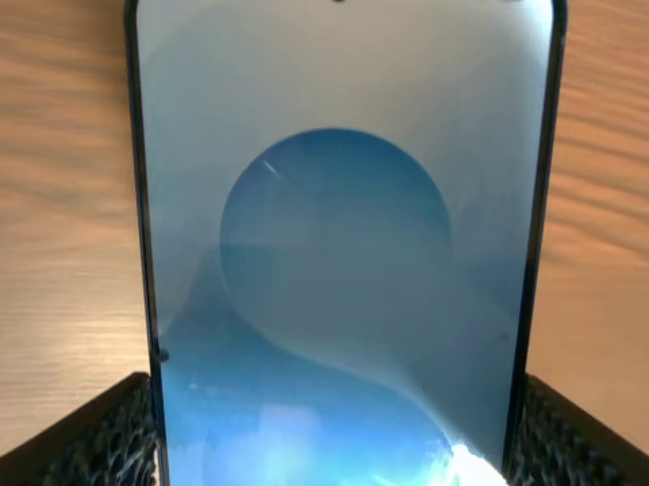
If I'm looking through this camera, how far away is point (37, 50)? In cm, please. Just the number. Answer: 15.4
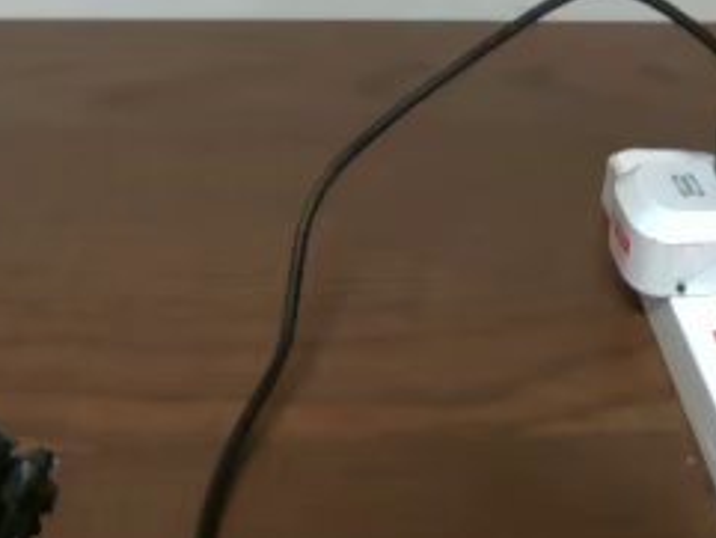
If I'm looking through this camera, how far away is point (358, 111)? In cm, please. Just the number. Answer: 52.2
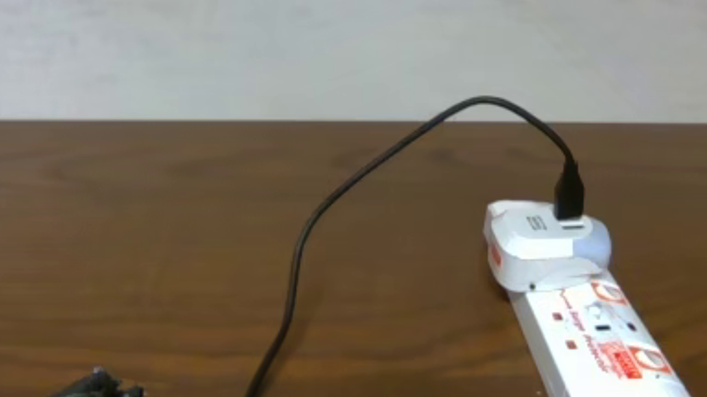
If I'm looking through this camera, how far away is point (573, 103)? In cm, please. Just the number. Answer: 63.0
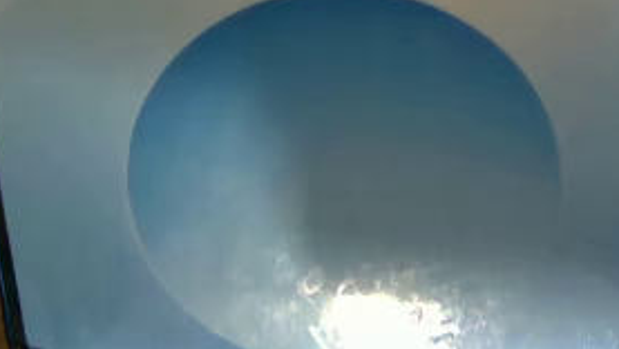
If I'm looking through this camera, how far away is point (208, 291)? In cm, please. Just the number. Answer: 8.8
